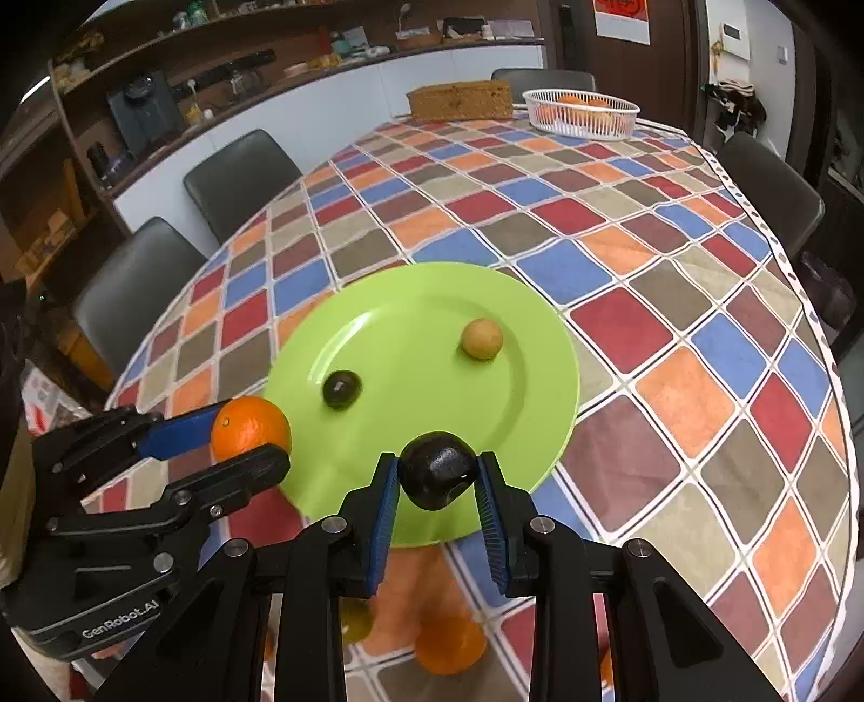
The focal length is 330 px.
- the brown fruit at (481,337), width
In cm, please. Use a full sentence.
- A gripper closing on the brown fruit at (481,337) needs an opening of about 2.7cm.
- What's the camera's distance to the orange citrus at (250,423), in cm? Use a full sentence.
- The orange citrus at (250,423) appears at a camera distance of 12.5cm.
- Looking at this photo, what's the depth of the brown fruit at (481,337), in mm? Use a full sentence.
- The estimated depth of the brown fruit at (481,337) from the camera is 212mm.
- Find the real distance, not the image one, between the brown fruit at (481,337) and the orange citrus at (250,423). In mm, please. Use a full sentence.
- The distance separating the brown fruit at (481,337) and the orange citrus at (250,423) is roughly 146mm.
